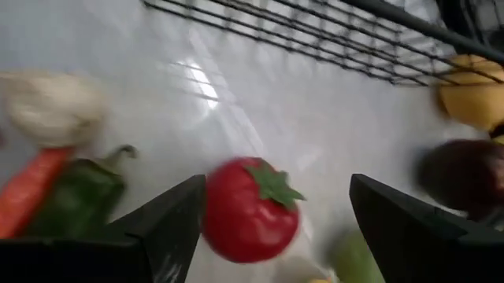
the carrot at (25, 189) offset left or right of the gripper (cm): left 15
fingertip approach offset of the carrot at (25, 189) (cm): 4
